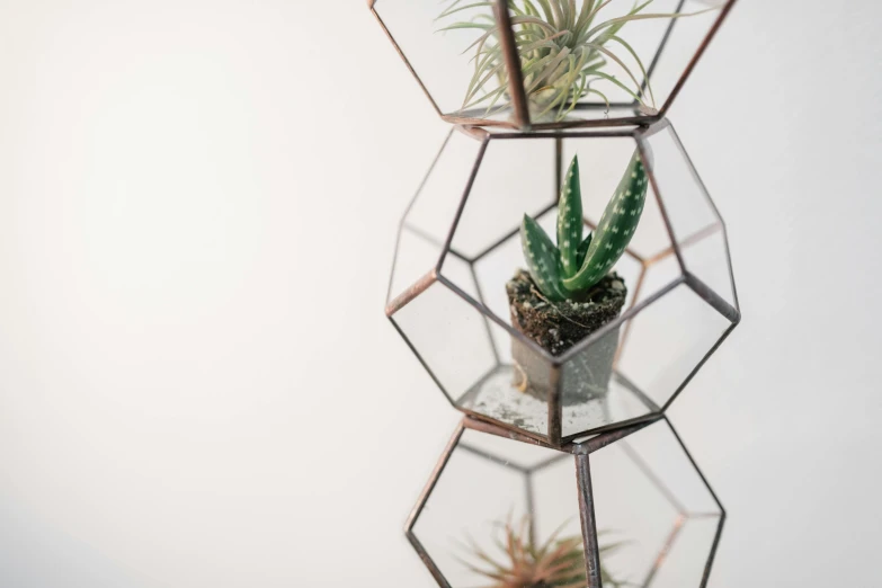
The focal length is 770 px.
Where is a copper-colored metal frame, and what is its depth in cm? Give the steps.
Position in the image: (606, 329)
Edges: (390, 282), (731, 282)
Size in pixels = 731 - 390 = 341 px
Physical size: about 12.9 cm
Distance = focal length * physical size / size in pixels = 770 * 12.9 / 341 = 29.1 cm
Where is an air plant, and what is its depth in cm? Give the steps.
Position in the image: (536, 560)
Edges: (463, 562), (624, 584)
Size in pixels = sqrt((624 - 463)^2 + (584 - 562)^2) = 162 px
Physical size: about 8.2 cm
Distance = focal length * physical size / size in pixels = 770 * 8.2 / 162 = 39.0 cm
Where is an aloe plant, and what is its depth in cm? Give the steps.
Position in the image: (589, 250)
Edges: (537, 286), (644, 168)
Size in pixels = sqrt((644 - 537)^2 + (286 - 168)^2) = 159 px
Physical size: about 6.5 cm
Distance = focal length * physical size / size in pixels = 770 * 6.5 / 159 = 31.5 cm
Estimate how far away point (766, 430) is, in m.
0.468
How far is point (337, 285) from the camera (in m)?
0.471
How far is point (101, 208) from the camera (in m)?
0.441
